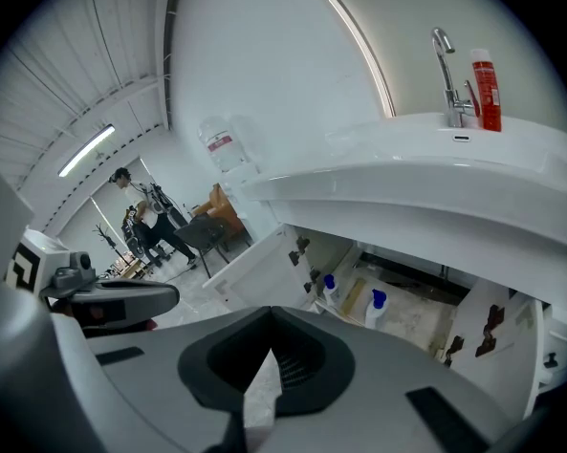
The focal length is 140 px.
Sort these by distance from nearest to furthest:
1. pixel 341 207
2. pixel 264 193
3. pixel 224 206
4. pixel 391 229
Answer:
1. pixel 391 229
2. pixel 341 207
3. pixel 264 193
4. pixel 224 206

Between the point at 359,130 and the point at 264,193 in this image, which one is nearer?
the point at 264,193

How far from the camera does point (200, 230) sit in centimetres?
119.9

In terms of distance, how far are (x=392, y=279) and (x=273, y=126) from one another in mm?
1225

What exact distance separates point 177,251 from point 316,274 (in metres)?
3.34

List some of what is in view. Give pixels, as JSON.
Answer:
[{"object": "faucet", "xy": [447, 71]}, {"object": "strip light", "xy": [90, 148]}, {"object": "red bottle", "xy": [484, 76]}]

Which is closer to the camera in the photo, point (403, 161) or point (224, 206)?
point (403, 161)

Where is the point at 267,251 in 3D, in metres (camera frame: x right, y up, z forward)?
(-0.047, -0.073, 0.411)

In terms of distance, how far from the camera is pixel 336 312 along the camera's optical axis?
56.2cm

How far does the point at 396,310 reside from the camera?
1.476 feet

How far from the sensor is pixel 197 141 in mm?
2031

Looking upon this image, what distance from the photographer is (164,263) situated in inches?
100.84

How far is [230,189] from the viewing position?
116.6 centimetres

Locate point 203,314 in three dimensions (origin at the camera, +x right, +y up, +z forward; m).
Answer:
(-0.720, -0.798, 1.072)

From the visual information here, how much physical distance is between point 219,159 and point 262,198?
1056 mm

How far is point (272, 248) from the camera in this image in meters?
0.42

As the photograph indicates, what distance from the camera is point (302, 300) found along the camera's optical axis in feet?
1.90

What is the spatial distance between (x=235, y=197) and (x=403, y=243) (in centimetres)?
121.5
